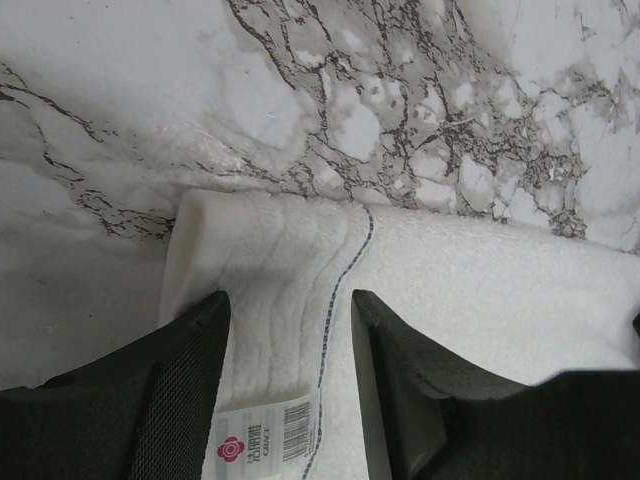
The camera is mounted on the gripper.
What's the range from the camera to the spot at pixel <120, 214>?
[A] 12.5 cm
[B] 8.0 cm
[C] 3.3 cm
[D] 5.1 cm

A

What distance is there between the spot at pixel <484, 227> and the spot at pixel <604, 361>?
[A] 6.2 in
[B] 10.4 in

B

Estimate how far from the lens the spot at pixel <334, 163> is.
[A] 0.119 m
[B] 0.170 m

B

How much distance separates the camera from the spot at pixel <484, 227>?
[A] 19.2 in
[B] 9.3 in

B

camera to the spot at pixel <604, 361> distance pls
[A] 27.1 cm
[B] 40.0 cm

B

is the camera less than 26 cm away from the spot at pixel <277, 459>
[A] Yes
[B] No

A

